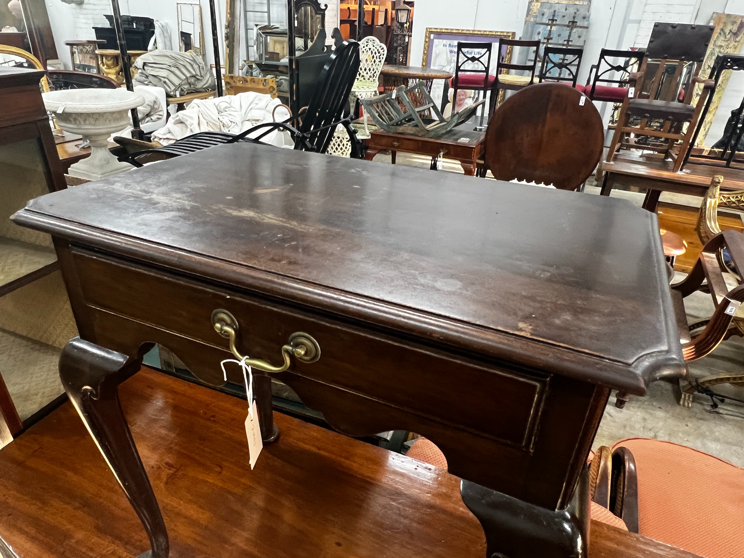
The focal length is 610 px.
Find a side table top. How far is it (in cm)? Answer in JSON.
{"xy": [403, 252], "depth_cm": 68.2}
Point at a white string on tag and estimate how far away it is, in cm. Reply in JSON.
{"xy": [245, 379], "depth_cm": 69.1}
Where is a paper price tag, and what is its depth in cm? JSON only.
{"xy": [252, 411], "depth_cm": 74.3}
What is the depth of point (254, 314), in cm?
66.7
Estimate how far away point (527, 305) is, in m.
0.60
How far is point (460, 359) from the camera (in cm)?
59.6
